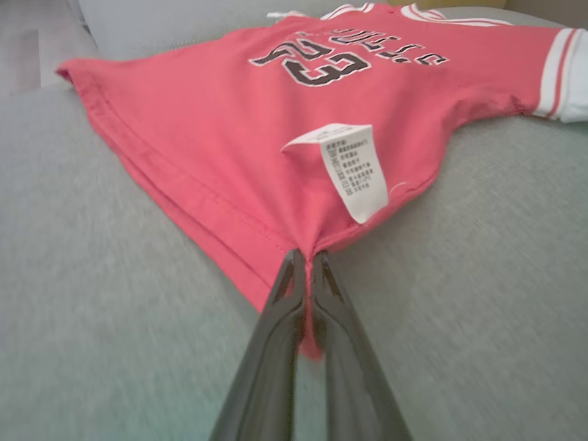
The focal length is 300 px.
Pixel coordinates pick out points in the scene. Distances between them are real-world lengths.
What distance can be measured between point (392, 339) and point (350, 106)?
14.5 centimetres

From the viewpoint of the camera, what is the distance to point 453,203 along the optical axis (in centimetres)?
16.3

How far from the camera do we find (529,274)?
0.137 m

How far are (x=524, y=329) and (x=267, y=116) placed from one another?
17.0 centimetres

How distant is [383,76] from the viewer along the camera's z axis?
0.215 meters

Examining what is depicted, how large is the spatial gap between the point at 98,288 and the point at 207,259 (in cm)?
4.8

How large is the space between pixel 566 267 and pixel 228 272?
6.57 inches

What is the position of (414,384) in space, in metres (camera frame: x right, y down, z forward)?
(0.046, 0.063, 0.109)

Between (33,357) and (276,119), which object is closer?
(33,357)

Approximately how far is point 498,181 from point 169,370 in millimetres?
200

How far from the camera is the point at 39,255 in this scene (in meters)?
0.145

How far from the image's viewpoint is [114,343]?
4.63 inches

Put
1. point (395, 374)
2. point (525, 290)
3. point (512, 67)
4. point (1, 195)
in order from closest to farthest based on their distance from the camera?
point (395, 374) → point (525, 290) → point (1, 195) → point (512, 67)

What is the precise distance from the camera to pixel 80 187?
177mm

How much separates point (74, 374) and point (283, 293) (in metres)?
0.092

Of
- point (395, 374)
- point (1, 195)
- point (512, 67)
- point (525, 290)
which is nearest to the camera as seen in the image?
point (395, 374)

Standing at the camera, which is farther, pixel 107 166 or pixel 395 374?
pixel 107 166

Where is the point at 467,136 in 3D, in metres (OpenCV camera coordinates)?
(0.120, -0.058, 0.203)

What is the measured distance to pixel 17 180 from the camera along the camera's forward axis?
0.185 meters

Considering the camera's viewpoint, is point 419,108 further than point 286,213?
Yes

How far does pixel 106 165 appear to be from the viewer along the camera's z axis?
19.0 centimetres

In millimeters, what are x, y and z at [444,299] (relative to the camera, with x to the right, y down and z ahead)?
(68, 36, 129)

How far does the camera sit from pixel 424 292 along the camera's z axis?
5.15 inches
